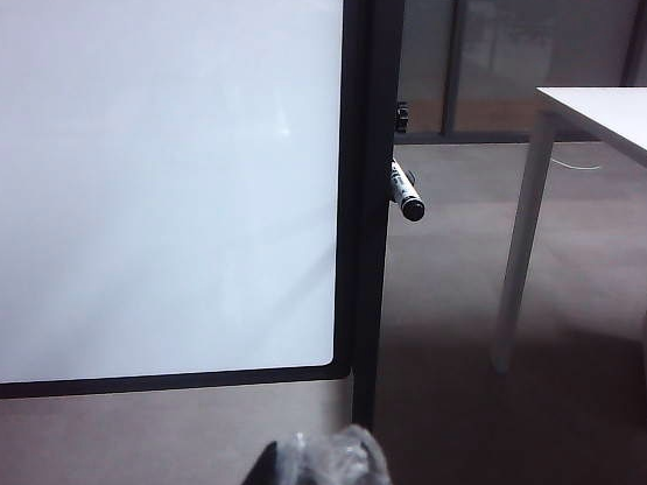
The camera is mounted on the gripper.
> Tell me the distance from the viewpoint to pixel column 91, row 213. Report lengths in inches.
Around 15 inches
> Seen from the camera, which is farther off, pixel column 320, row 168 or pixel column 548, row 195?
Pixel column 548, row 195
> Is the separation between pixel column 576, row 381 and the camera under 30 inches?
No
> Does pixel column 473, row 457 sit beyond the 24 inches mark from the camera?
Yes
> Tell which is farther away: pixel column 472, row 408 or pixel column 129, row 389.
Pixel column 472, row 408
